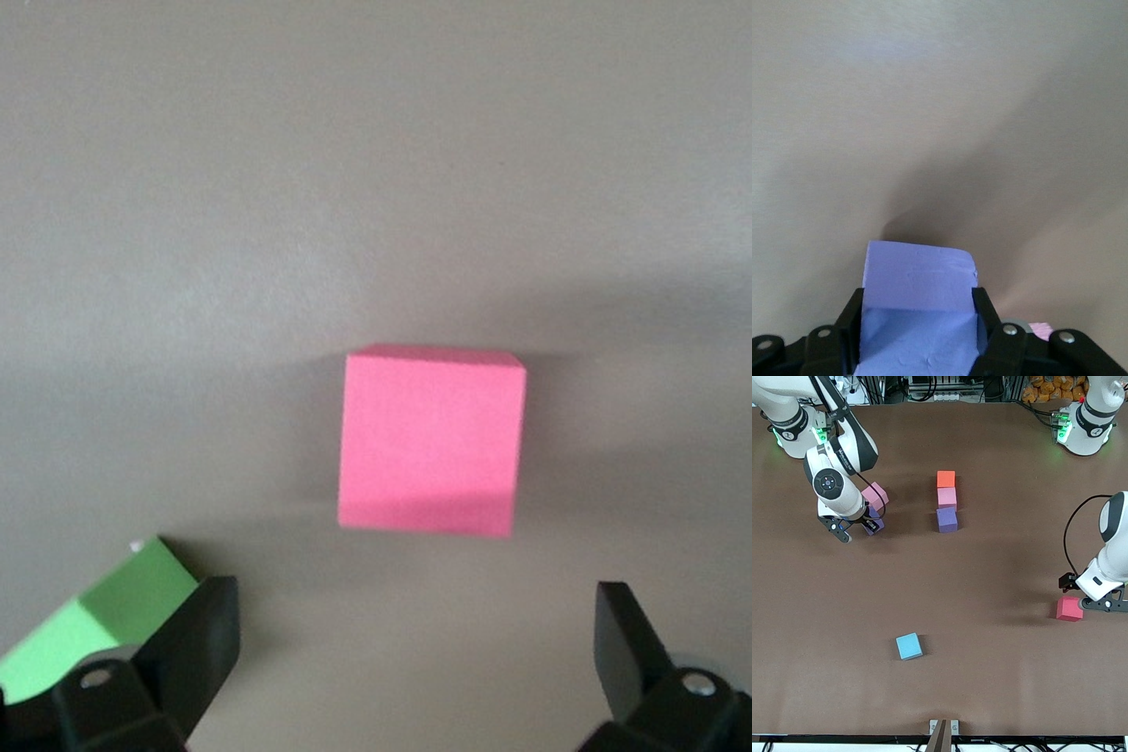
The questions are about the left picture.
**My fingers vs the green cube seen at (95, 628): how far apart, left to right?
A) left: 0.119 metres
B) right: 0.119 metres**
A

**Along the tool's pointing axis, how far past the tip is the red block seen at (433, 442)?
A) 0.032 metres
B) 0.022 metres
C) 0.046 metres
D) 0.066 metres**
C

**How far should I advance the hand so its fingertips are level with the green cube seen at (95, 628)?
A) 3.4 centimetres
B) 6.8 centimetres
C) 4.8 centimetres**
C

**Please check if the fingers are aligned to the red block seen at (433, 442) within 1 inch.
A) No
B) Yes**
A

